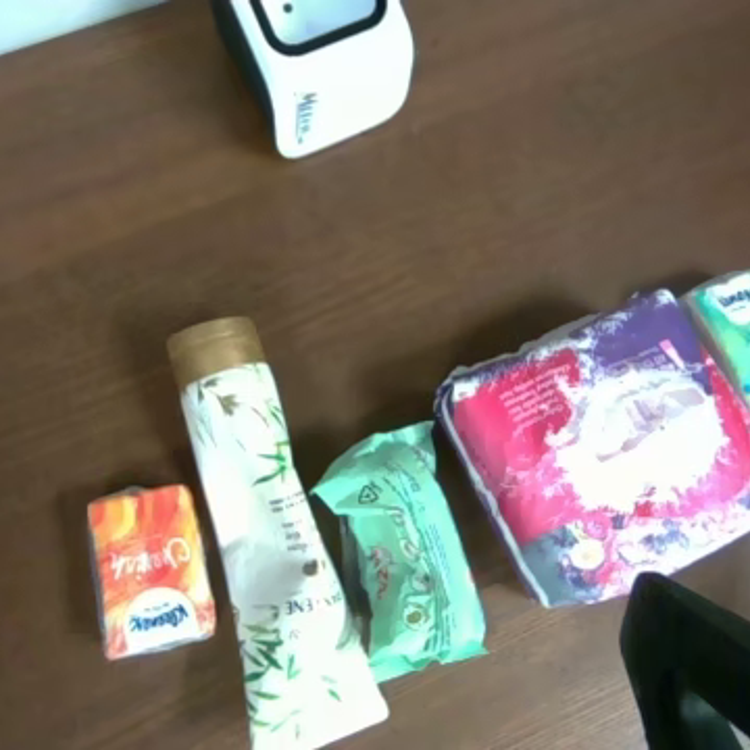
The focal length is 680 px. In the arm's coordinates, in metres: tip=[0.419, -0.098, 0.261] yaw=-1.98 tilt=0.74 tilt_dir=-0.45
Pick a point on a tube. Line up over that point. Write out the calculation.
Tube: at (313, 690)
Where the gripper would land: (273, 586)
Gap right in the picture: about 0.019 m
Gap up in the picture: about -0.045 m
Picture right, in the arm's axes = (cos(yaw), sin(yaw)) = (cos(-1.98), sin(-1.98)) = (-0.398, -0.917)
Picture up, in the arm's axes = (-sin(yaw), cos(yaw)) = (0.917, -0.398)
Move = gap right * picture right + gap up * picture up = 0.019 * (-0.398, -0.917) + (-0.045) * (0.917, -0.398) = (-0.049, 0.000) m
Target = tip + move = (0.419, -0.098) + (-0.049, 0.000) = (0.370, -0.098) m
Length of the move = sqrt((-0.049)^2 + 0.000^2) = 0.049 m
Lined up to begin with (within 0.02 m)? 0.049 >= 0.02, so no
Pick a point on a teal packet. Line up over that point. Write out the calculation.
Teal packet: at (378, 488)
Where the gripper would land: (273, 586)
Gap right in the picture: about 0.049 m
Gap up in the picture: about 0.045 m
Picture right, in the arm's axes = (cos(yaw), sin(yaw)) = (cos(-1.98), sin(-1.98)) = (-0.398, -0.917)
Picture up, in the arm's axes = (-sin(yaw), cos(yaw)) = (0.917, -0.398)
Move = gap right * picture right + gap up * picture up = 0.049 * (-0.398, -0.917) + 0.045 * (0.917, -0.398) = (0.022, -0.063) m
Target = tip + move = (0.419, -0.098) + (0.022, -0.063) = (0.441, -0.161) m
Length of the move = sqrt(0.022^2 + (-0.063)^2) = 0.067 m
Lined up to begin with (within 0.02 m)? 0.067 >= 0.02, so no
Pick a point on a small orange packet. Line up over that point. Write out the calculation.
Small orange packet: at (155, 594)
Where the gripper would land: (273, 586)
Gap right in the picture: about -0.057 m
Gap up in the picture: about -0.004 m
Picture right, in the arm's axes = (cos(yaw), sin(yaw)) = (cos(-1.98), sin(-1.98)) = (-0.398, -0.917)
Picture up, in the arm's axes = (-sin(yaw), cos(yaw)) = (0.917, -0.398)
Move = gap right * picture right + gap up * picture up = -0.057 * (-0.398, -0.917) + (-0.004) * (0.917, -0.398) = (0.019, 0.054) m
Target = tip + move = (0.419, -0.098) + (0.019, 0.054) = (0.438, -0.044) m
Length of the move = sqrt(0.019^2 + 0.054^2) = 0.057 m
Lined up to begin with (within 0.02 m)? 0.057 >= 0.02, so no
